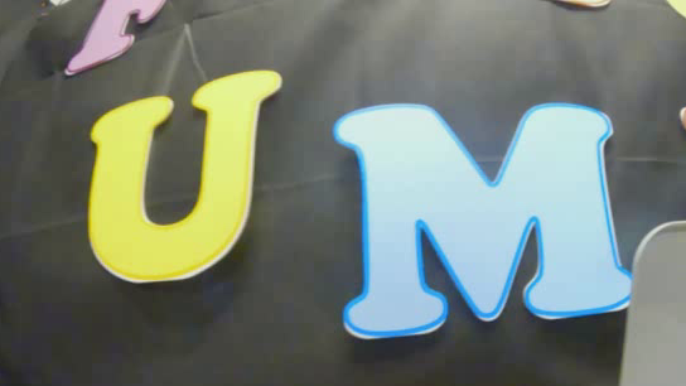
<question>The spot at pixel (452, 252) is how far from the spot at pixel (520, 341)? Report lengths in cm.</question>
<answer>15.5</answer>
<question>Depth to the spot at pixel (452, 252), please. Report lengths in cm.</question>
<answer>46.3</answer>
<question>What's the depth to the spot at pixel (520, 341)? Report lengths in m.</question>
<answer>0.429</answer>
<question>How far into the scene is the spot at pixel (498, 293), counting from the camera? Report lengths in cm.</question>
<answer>44.2</answer>
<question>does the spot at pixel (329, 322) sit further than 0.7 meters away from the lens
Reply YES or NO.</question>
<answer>NO</answer>
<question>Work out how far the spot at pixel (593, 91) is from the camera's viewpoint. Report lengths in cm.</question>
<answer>48.8</answer>
